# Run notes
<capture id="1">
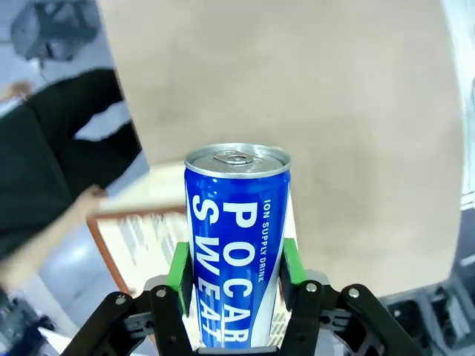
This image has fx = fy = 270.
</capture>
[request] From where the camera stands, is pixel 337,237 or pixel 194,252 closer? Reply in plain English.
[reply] Pixel 194,252 is nearer.
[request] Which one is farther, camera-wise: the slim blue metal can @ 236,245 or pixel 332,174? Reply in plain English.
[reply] Pixel 332,174 lies farther out.
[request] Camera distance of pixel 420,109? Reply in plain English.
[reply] Roughly 363 mm.
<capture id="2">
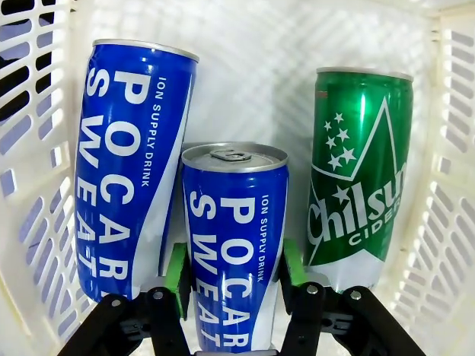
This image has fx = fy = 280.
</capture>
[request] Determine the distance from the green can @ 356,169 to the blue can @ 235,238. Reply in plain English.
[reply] Somewhere around 62 mm.
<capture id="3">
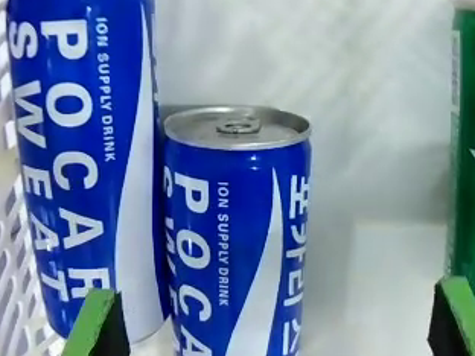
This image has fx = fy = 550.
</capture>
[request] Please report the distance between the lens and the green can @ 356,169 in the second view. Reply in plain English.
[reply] Its depth is about 117 mm.
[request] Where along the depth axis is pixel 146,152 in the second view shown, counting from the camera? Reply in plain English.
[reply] About 106 mm.
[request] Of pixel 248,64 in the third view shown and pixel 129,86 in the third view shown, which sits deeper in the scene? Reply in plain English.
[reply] pixel 248,64 in the third view shown
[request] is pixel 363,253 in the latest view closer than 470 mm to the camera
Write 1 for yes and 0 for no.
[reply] 1
